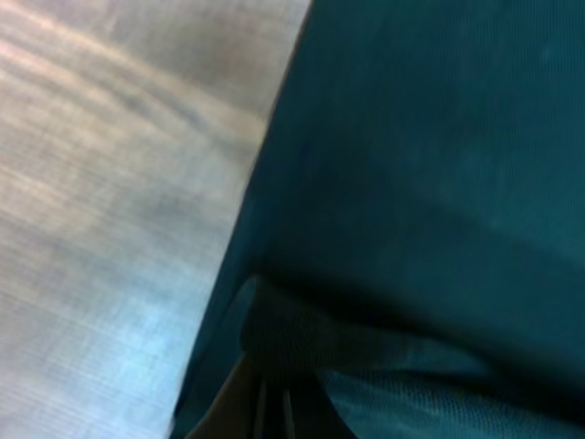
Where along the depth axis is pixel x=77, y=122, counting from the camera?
around 132 millimeters
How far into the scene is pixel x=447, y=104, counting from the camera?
around 132 millimeters
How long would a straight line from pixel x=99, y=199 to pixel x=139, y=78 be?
around 45 millimeters
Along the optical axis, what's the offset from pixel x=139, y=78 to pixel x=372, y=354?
around 22 millimeters
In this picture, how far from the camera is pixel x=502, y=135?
around 134 millimeters
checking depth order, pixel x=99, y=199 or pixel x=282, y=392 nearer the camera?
pixel x=282, y=392
